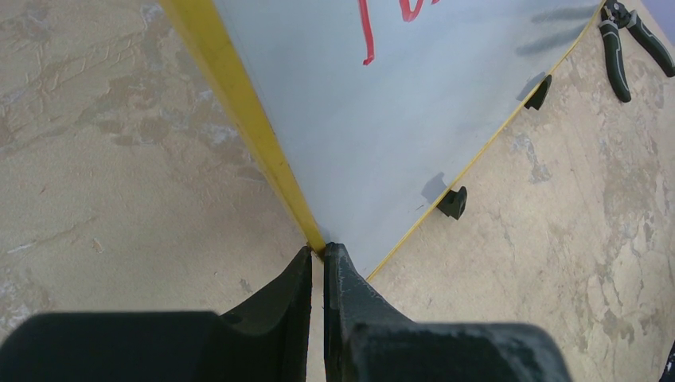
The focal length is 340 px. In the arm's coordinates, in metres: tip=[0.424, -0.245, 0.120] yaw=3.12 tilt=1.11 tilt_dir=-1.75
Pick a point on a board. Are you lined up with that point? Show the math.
Board: pixel (371, 89)
Where the gripper would land if lowered straight down: (286, 260)
Offset right in the image ~ -0.004 m
Offset up in the image ~ 0.040 m
Image right, in the arm's axes = (cos(yaw), sin(yaw)) = (cos(3.12), sin(3.12)) = (-1.000, 0.022)
Image up, in the arm's axes = (-sin(yaw), cos(yaw)) = (-0.022, -1.000)
Move = offset right * image right + offset up * image up = -0.004 * (-1.000, 0.022) + 0.040 * (-0.022, -1.000) = (0.003, -0.040) m
New position = tip + move = (0.424, -0.245) + (0.003, -0.040) = (0.427, -0.285) m
Distance to move = sqrt(0.003**2 + (-0.040)**2) = 0.040 m
Lined up (within 0.02 m)? 0.040 >= 0.02, so no
